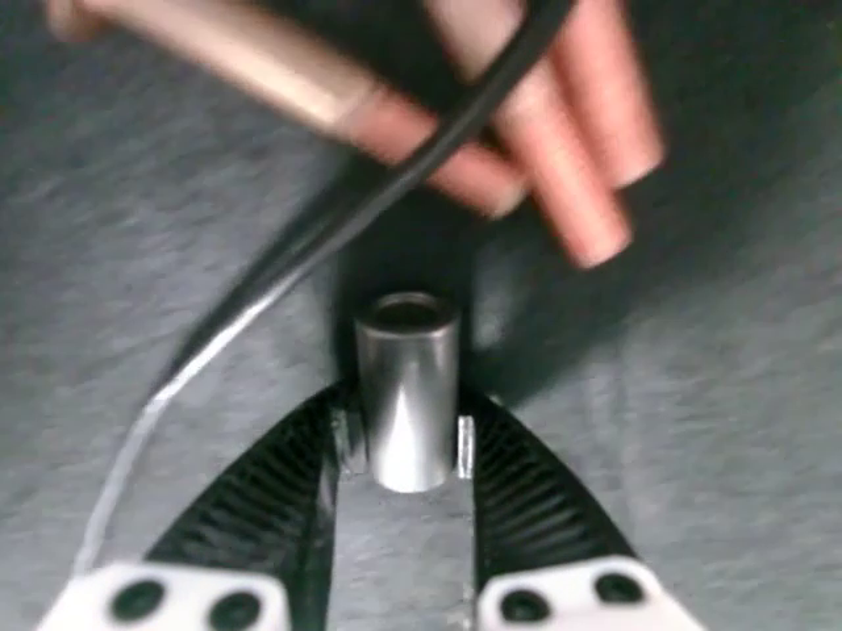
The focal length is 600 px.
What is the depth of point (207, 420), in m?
0.137
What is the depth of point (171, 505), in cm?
14.9
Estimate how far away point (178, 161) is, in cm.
11.1
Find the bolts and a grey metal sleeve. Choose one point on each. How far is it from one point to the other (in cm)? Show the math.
Bolts: pixel (450, 167), depth ≈ 10.4 cm
Grey metal sleeve: pixel (409, 392), depth ≈ 11.0 cm
Difference in the image plane ≈ 4.1 cm
Depth difference = 11.0 - 10.4 = 0.6 cm
Distance = sqrt(difference in the image plane^2 + depth difference^2) = sqrt(4.1^2 + 0.6^2) = 4.1 cm
